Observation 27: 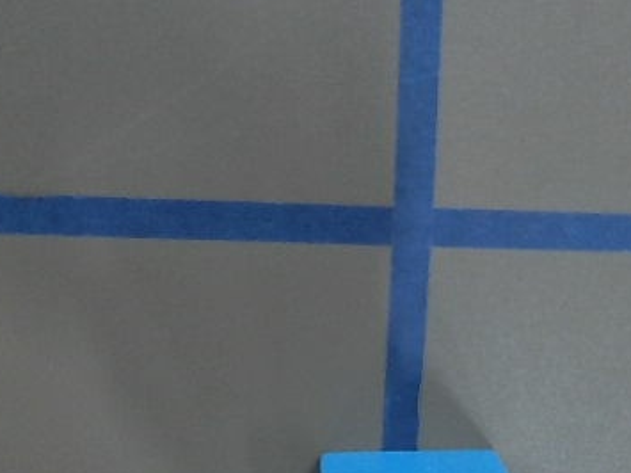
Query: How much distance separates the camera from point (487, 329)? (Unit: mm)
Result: 214
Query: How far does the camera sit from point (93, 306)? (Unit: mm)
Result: 213
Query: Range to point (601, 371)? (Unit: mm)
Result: 217
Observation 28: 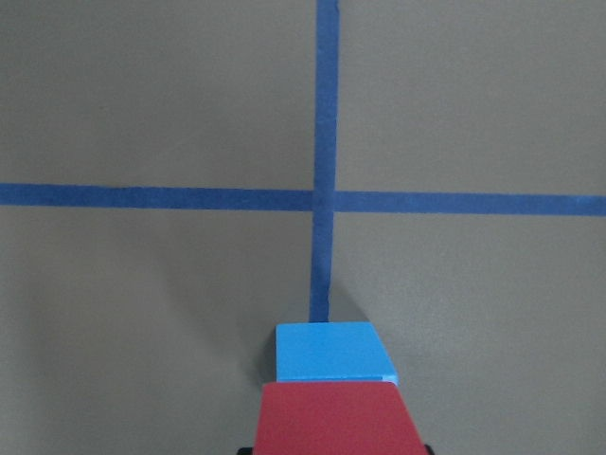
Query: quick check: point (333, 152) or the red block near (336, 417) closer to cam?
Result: red block near (336, 417)
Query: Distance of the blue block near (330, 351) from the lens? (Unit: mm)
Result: 192
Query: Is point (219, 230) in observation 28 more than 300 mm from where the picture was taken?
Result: Nope
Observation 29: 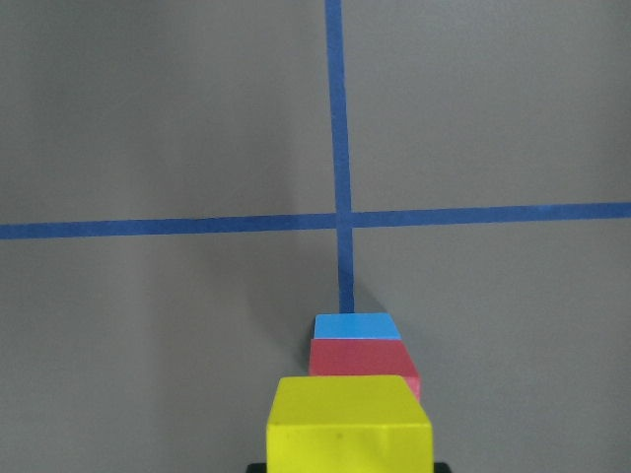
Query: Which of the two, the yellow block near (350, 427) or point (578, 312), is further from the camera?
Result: point (578, 312)
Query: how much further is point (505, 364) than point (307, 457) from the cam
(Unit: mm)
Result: 166
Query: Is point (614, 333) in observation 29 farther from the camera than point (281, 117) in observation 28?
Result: Yep
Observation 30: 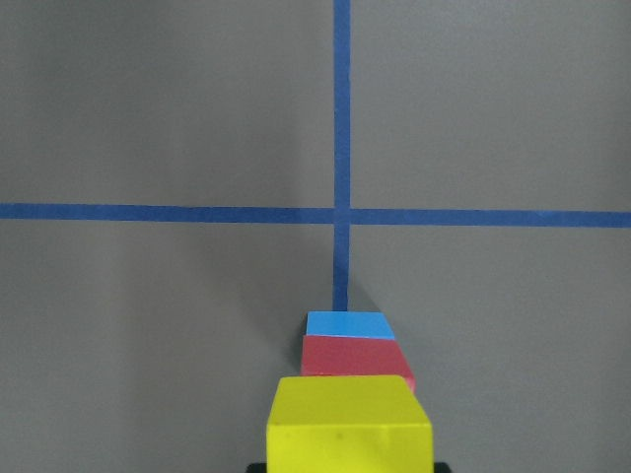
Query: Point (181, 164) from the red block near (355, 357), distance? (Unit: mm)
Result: 161
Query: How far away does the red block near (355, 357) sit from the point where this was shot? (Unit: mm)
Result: 219
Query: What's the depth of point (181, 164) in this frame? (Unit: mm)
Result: 286
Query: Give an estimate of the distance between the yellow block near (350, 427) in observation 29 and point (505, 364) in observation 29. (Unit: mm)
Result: 203
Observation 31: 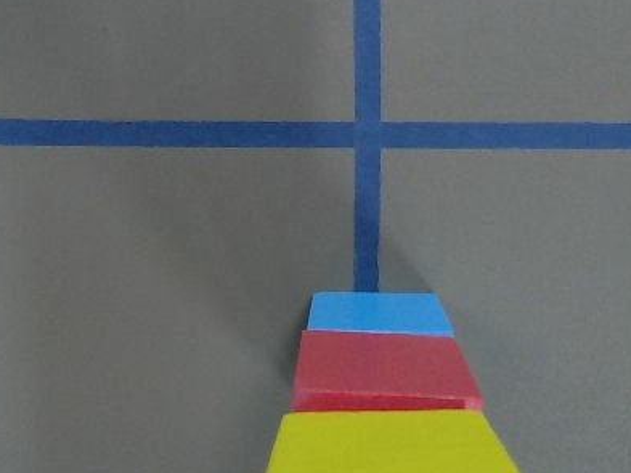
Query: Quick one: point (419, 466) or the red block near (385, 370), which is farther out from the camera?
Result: red block near (385, 370)
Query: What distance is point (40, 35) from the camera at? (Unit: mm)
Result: 281
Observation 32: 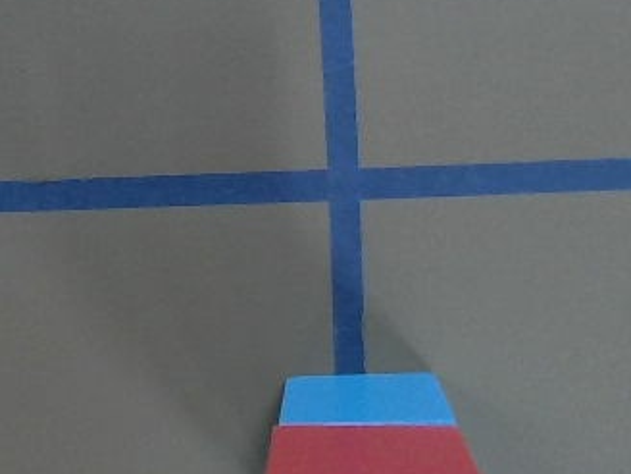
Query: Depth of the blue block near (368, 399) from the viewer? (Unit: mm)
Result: 262
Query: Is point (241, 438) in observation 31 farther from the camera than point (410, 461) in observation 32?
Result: Yep
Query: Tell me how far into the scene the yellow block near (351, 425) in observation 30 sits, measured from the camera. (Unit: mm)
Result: 137
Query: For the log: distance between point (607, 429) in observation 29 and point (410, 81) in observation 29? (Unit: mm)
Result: 264
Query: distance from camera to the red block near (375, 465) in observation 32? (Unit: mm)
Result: 212
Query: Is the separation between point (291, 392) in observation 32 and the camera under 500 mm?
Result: Yep
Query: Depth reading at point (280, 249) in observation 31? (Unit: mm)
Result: 291
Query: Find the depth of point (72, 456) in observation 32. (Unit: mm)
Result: 294
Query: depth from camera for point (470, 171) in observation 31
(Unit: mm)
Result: 282
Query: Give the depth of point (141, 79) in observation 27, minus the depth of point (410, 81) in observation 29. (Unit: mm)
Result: -82
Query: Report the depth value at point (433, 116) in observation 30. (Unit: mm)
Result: 281
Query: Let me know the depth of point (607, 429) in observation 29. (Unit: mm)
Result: 304
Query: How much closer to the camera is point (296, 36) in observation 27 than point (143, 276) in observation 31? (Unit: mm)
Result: 95
